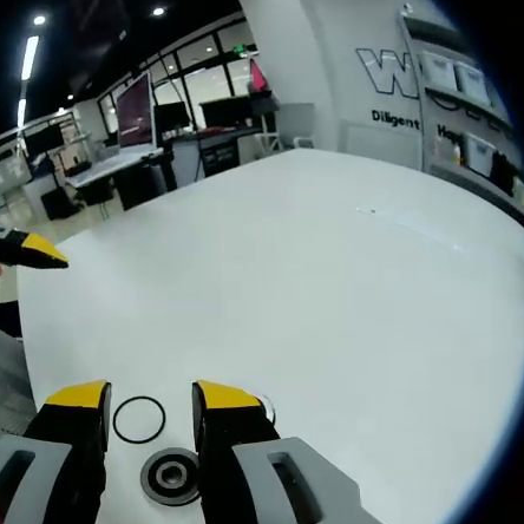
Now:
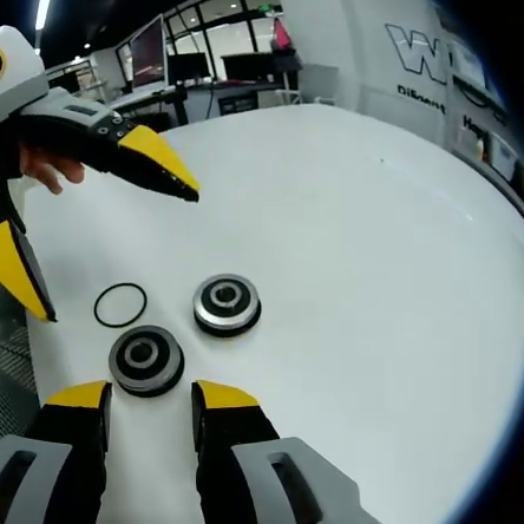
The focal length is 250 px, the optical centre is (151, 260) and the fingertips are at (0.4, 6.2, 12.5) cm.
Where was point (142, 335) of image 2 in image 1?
[171, 458]
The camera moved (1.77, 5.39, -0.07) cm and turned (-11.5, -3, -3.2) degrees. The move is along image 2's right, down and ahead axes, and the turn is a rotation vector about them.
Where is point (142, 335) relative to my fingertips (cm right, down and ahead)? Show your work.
Same point in image 1: (171, 458)
Lens distortion: too large to triangulate
Depth by eye ≈ 14.3 cm
Right of the camera ≈ -0.6 cm
Down from the camera ≈ 4.5 cm
From the fingertips = (right, down, depth) − fingertips = (-0.6, 4.5, 14.3) − (0.4, 6.2, 12.5) = (-1.0, -1.7, 1.8) cm
Between the fingers? no
